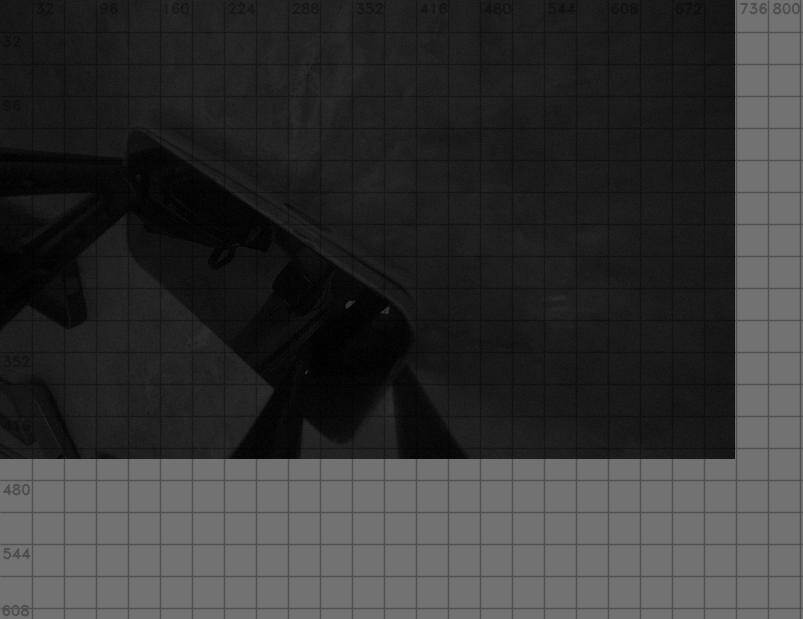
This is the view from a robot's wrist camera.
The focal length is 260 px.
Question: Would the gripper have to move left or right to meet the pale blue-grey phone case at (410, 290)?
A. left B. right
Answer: B.

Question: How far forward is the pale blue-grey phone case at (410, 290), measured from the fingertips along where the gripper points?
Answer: 12 mm

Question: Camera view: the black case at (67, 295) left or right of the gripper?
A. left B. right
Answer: A.

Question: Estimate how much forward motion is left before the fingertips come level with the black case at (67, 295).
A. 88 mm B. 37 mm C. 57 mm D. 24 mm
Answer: A.

